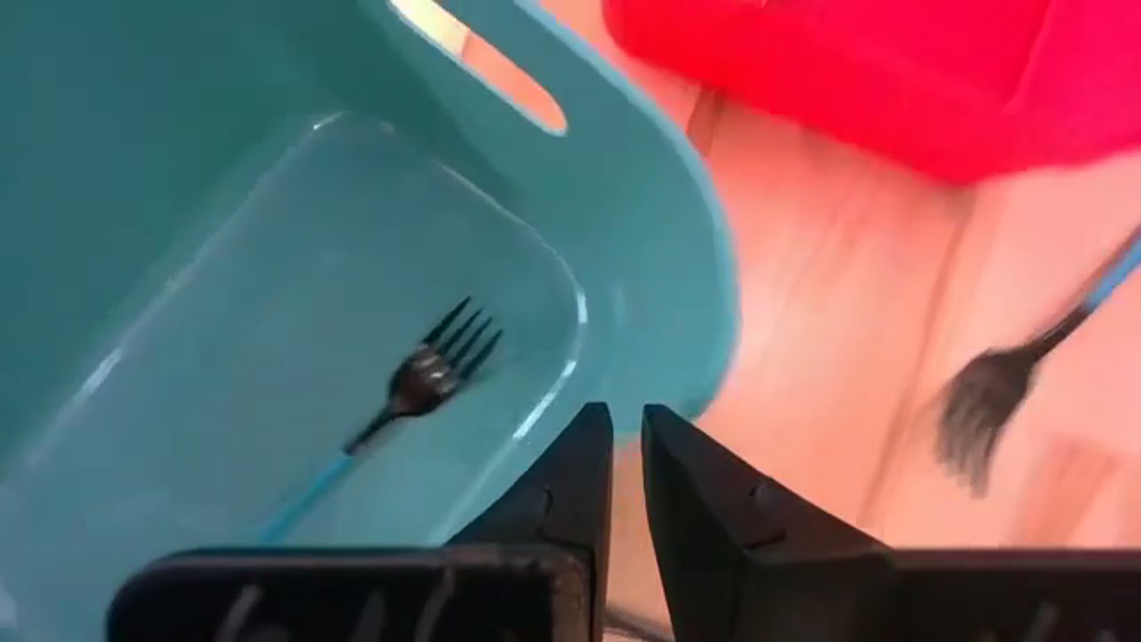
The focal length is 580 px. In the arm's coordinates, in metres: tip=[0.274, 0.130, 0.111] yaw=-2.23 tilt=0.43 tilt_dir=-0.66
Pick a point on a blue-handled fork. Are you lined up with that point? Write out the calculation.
Blue-handled fork: at (988, 389)
Spot straight below the gripper: (603, 401)
Error right in the image ≈ 0.153 m
Error up in the image ≈ 0.003 m
Image right, in the arm's axes = (cos(yaw), sin(yaw)) = (cos(-2.23), sin(-2.23)) = (-0.612, -0.790)
Image up, in the arm's axes = (-sin(yaw), cos(yaw)) = (0.790, -0.612)
Move = error right * image right + error up * image up = 0.153 * (-0.612, -0.790) + 0.003 * (0.790, -0.612) = (-0.091, -0.123) m
New position = tip + move = (0.274, 0.130) + (-0.091, -0.123) = (0.183, 0.007) m
Distance to move = sqrt((-0.091)^2 + (-0.123)^2) = 0.153 m
Lined up (within 0.02 m)? 0.153 >= 0.02, so no
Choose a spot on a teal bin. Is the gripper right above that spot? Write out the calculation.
Teal bin: at (279, 184)
Spot straight below the gripper: (603, 401)
Error right in the image ≈ -0.126 m
Error up in the image ≈ 0.084 m
Image right, in the arm's axes = (cos(yaw), sin(yaw)) = (cos(-2.23), sin(-2.23)) = (-0.612, -0.790)
Image up, in the arm's axes = (-sin(yaw), cos(yaw)) = (0.790, -0.612)
Move = error right * image right + error up * image up = -0.126 * (-0.612, -0.790) + 0.084 * (0.790, -0.612) = (0.143, 0.048) m
New position = tip + move = (0.274, 0.130) + (0.143, 0.048) = (0.417, 0.178) m
Distance to move = sqrt(0.143^2 + 0.048^2) = 0.151 m
Lined up (within 0.02 m)? 0.151 >= 0.02, so no
